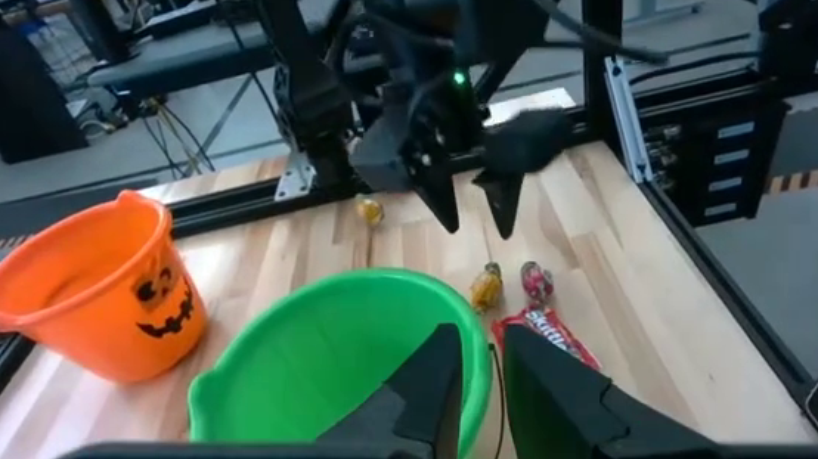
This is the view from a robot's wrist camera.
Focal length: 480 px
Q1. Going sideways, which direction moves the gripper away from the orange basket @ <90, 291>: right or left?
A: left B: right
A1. B

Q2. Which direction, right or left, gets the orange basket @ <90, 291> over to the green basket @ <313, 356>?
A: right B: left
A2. A

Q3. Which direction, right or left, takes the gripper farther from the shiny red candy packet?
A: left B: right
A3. A

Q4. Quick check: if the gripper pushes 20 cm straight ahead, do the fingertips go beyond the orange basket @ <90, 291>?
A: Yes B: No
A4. B

